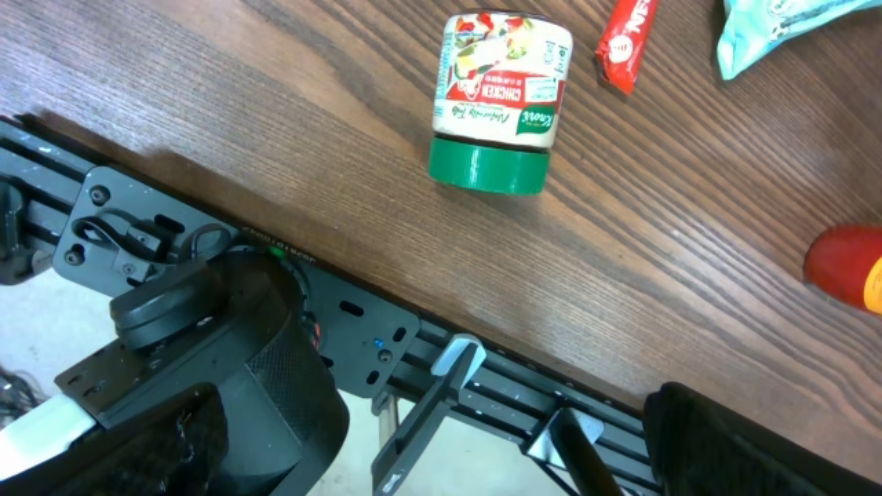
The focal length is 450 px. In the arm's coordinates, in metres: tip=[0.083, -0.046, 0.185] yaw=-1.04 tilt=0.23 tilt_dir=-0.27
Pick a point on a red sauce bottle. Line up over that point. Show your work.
Red sauce bottle: at (844, 256)
Going straight down, the gripper lands at: (388, 208)
Gap right in the picture ≈ 0.324 m
Gap up in the picture ≈ -0.036 m
Picture right, in the arm's axes = (cos(yaw), sin(yaw)) = (cos(-1.04), sin(-1.04)) = (0.506, -0.862)
Picture up, in the arm's axes = (-sin(yaw), cos(yaw)) = (0.862, 0.506)
Move = gap right × picture right + gap up × picture up = 0.324 × (0.506, -0.862) + (-0.036) × (0.862, 0.506) = (0.133, -0.298) m
New position = tip + move = (0.083, -0.046) + (0.133, -0.298) = (0.216, -0.344) m
Length of the move = √(0.133² + (-0.298)²) = 0.326 m
Lined up before the move (within 0.02 m)? 0.326 ≥ 0.02, so no
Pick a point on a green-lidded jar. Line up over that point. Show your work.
Green-lidded jar: at (506, 48)
Going straight down, the gripper lands at: (388, 208)
Gap right in the picture ≈ 0.053 m
Gap up in the picture ≈ 0.088 m
Picture right, in the arm's axes = (cos(yaw), sin(yaw)) = (cos(-1.04), sin(-1.04)) = (0.506, -0.862)
Picture up, in the arm's axes = (-sin(yaw), cos(yaw)) = (0.862, 0.506)
Move = gap right × picture right + gap up × picture up = 0.053 × (0.506, -0.862) + 0.088 × (0.862, 0.506) = (0.103, -0.001) m
New position = tip + move = (0.083, -0.046) + (0.103, -0.001) = (0.186, -0.047) m
Length of the move = √(0.103² + (-0.001)²) = 0.103 m
Lined up before the move (within 0.02 m)? 0.103 ≥ 0.02, so no
